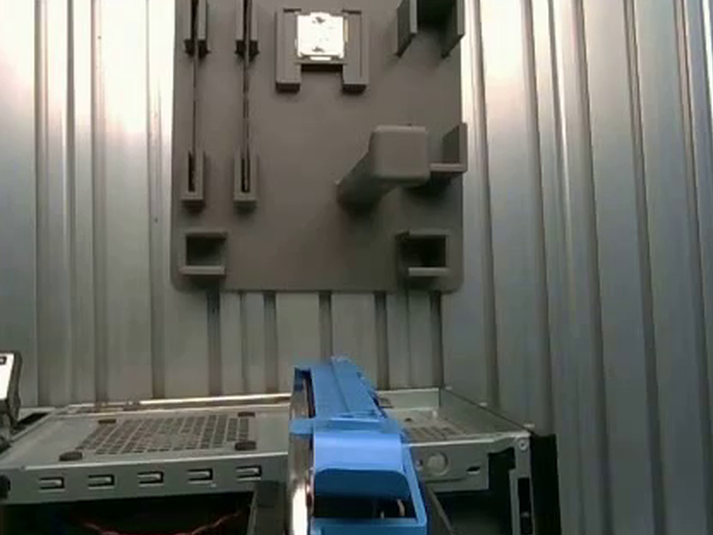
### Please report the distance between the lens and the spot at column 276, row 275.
18.7 inches.

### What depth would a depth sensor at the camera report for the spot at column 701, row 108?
21.0 inches.

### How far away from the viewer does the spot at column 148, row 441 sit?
13.2 inches.

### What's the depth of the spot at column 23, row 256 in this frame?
17.9 inches.

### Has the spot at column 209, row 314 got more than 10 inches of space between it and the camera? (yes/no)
Yes.

